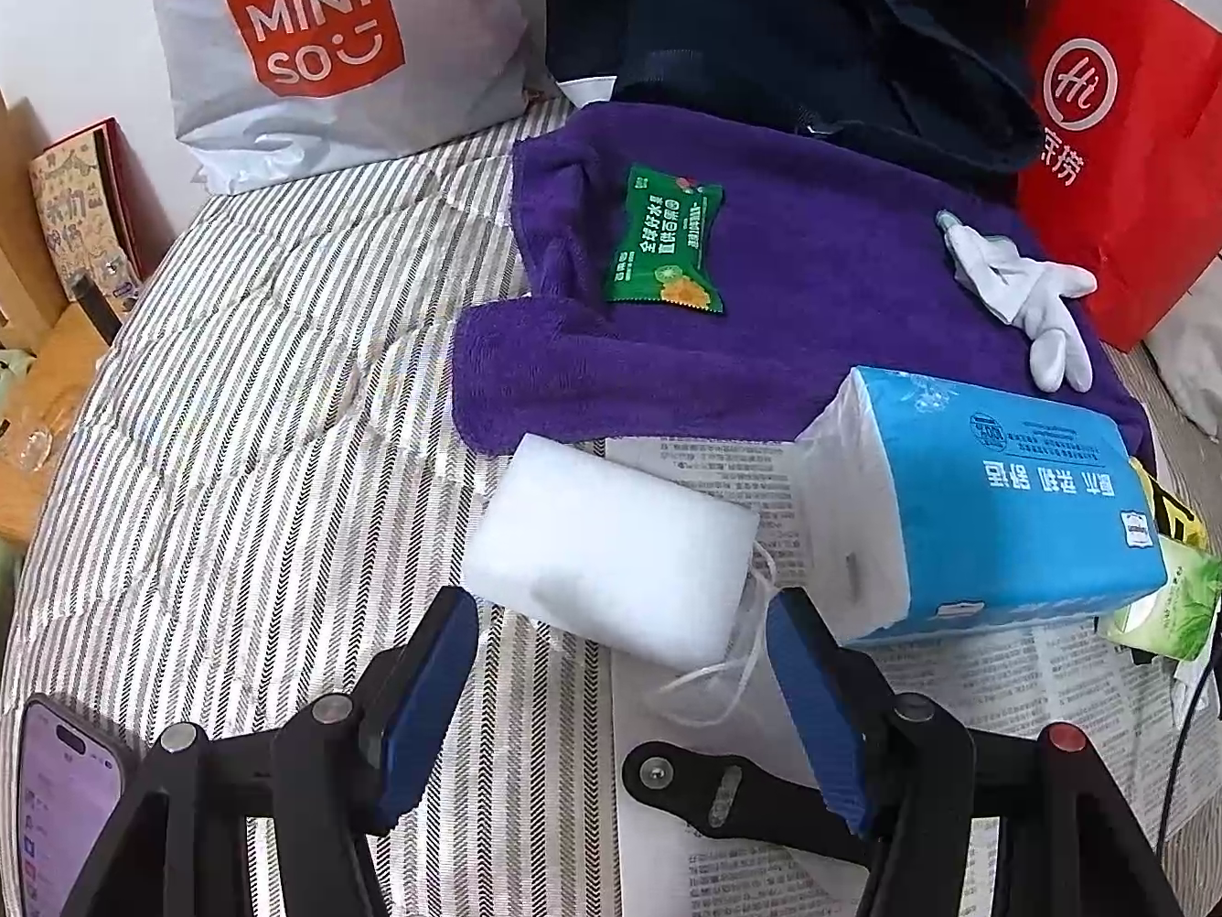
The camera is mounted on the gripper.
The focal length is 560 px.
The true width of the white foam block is 5.2 centimeters.
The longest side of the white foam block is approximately 7.9 centimeters.
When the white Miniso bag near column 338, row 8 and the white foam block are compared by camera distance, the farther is the white Miniso bag.
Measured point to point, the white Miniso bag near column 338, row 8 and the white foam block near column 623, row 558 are 29.3 centimeters apart.
